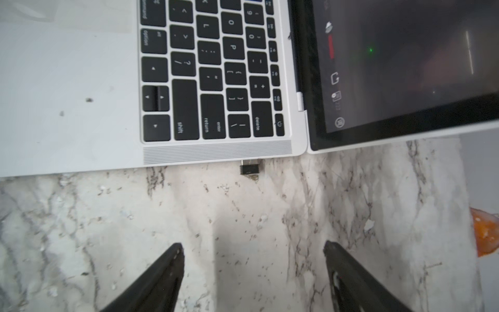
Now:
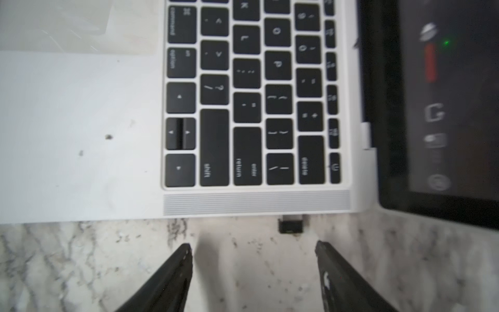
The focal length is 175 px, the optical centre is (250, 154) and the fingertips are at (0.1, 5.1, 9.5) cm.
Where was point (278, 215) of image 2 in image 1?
[240, 160]
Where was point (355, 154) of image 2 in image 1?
[293, 114]
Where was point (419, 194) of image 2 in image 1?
[332, 133]
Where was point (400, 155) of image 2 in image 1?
[320, 111]
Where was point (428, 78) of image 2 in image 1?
[330, 56]
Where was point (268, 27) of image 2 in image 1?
[224, 18]
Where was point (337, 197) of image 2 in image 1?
[283, 145]
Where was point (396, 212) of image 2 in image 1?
[321, 151]
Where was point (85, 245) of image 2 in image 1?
[66, 200]
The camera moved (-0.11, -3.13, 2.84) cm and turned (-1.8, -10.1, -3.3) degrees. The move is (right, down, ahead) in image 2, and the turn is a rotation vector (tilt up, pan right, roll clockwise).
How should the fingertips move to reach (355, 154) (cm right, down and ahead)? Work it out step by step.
In image 1: (293, 114)
Lens distortion: small, but non-square pixels can throw off triangulation
Estimated depth ≈ 10.3 cm
Right of the camera = (x - centre x) × depth / focal length = (355 - 250) × 10.3 / 175 = 6.2 cm
Down from the camera = (y - centre y) × depth / focal length = (154 - 154) × 10.3 / 175 = 0.0 cm
From the fingertips = (right, down, depth) - fingertips = (6.2, 0.0, 10.3) - (0.1, 5.1, 9.5) = (6.1, -5.1, 0.8) cm
If I closed now, would that point be between the fingertips? no
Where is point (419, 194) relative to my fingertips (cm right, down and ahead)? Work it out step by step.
In image 1: (332, 133)
Lens distortion: small
With the camera's turn undone = (332, 133) rotated by (1.8, 10.1, 3.3) degrees = (375, 131)
Parallax in y = 131 - 194 = -63 px
Pixels from centre = 131 - 154 = -23 px
Depth = (focal length × move down - pixels from centre × move ahead) / parallax = (175 × (-3.13) - (-23) × 2.84) / (-63) = (-547.75 - (-65.32)) / (-63) = -482.43 / (-63) = 7.7 cm
Right of the camera ≈ 7.4 cm
Down from the camera ≈ 1.6 cm
From the fingertips = (right, down, depth) - fingertips = (7.4, 1.6, 7.7) - (0.1, 5.1, 9.5) = (7.3, -3.5, -1.8) cm
If I closed now, would that point be between the fingertips? no
